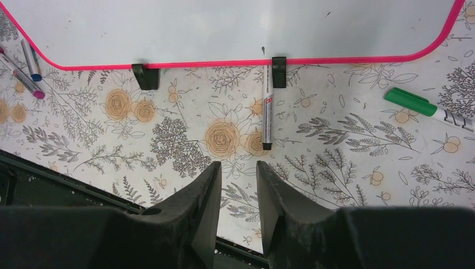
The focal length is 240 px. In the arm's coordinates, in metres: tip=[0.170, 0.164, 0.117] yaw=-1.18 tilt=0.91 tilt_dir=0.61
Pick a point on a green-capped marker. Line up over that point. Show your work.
Green-capped marker: pixel (415, 102)
Where the gripper would land: (268, 155)
Gap right in the picture ~ 0.134 m
Gap up in the picture ~ 0.049 m
Picture right, in the arm's axes = (cos(yaw), sin(yaw)) = (cos(-1.18), sin(-1.18)) = (0.381, -0.925)
Picture up, in the arm's axes = (-sin(yaw), cos(yaw)) = (0.925, 0.381)
Move = gap right * picture right + gap up * picture up = 0.134 * (0.381, -0.925) + 0.049 * (0.925, 0.381) = (0.096, -0.105) m
New position = tip + move = (0.170, 0.164) + (0.096, -0.105) = (0.266, 0.059) m
Distance to move = sqrt(0.096**2 + (-0.105)**2) = 0.142 m
Lined up before moving (within 0.02 m)? 0.142 >= 0.02, so no
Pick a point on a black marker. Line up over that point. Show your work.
Black marker: pixel (268, 112)
Where the gripper would land: (268, 155)
Gap right in the picture ~ 0.002 m
Gap up in the picture ~ 0.045 m
Picture right, in the arm's axes = (cos(yaw), sin(yaw)) = (cos(-1.18), sin(-1.18)) = (0.381, -0.925)
Picture up, in the arm's axes = (-sin(yaw), cos(yaw)) = (0.925, 0.381)
Move = gap right * picture right + gap up * picture up = 0.002 * (0.381, -0.925) + 0.045 * (0.925, 0.381) = (0.042, 0.015) m
New position = tip + move = (0.170, 0.164) + (0.042, 0.015) = (0.212, 0.179) m
Distance to move = sqrt(0.042**2 + 0.015**2) = 0.045 m
Lined up before moving (within 0.02 m)? 0.045 >= 0.02, so no
